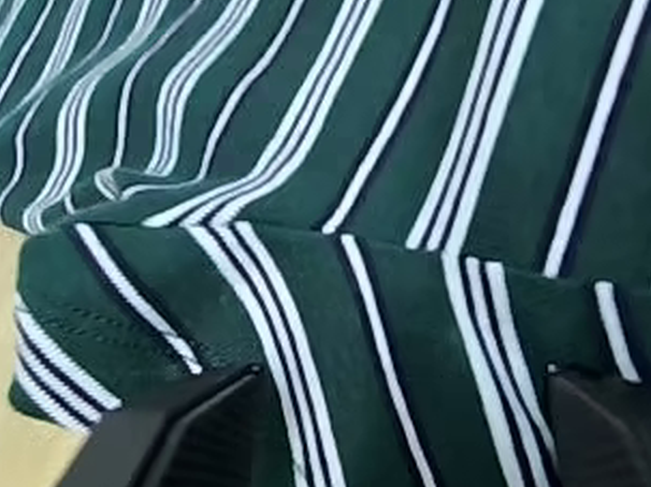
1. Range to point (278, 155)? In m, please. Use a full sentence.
Point (278, 155) appears at a camera distance of 0.138 meters.
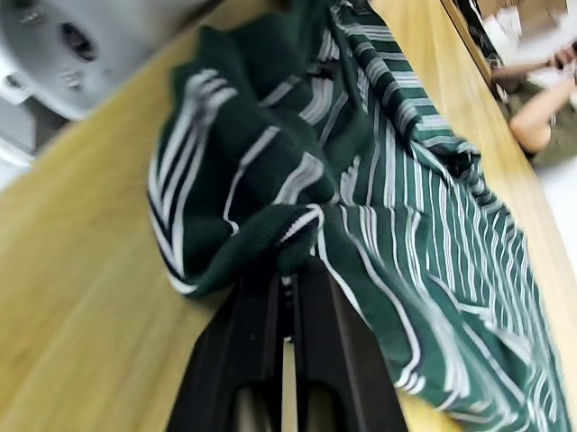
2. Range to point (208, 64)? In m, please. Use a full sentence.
Point (208, 64) appears at a camera distance of 0.102 meters.
